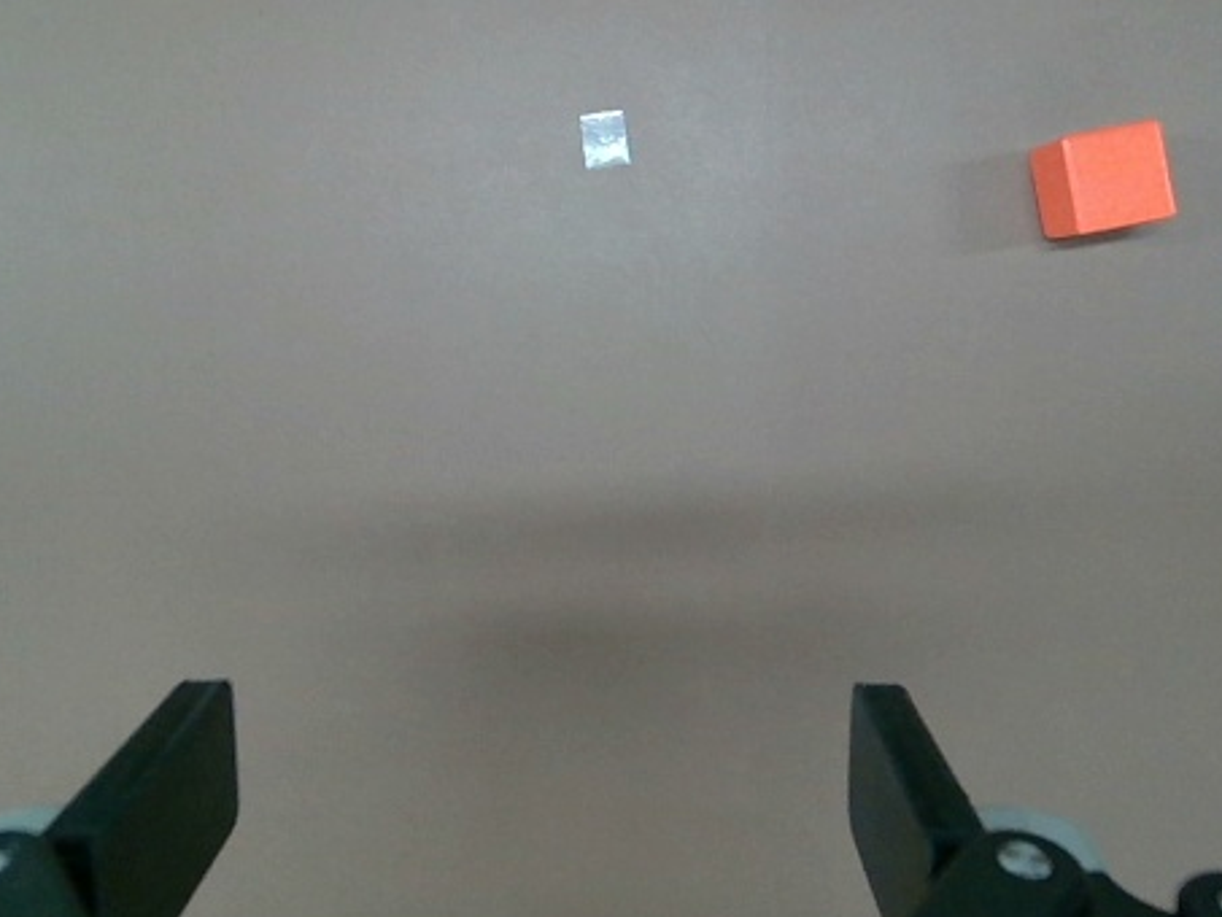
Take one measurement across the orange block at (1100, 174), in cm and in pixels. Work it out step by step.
Real size: about 5.0 cm
Edge pixels: (1092, 130), (1111, 228)
Apparent size = sqrt((1111 - 1092)^2 + (228 - 130)^2) = 100 px
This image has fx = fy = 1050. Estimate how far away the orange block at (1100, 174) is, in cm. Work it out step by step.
Distance = focal length * real size / apparent size = 1050 * 5.0 / 100 = 52.5 cm
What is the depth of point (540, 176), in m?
0.567
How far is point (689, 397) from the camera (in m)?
0.569
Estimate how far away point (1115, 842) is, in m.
0.570
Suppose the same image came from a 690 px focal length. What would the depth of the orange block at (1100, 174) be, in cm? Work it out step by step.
Distance = focal length * real size / apparent size = 690 * 5.0 / 100 = 34.5 cm
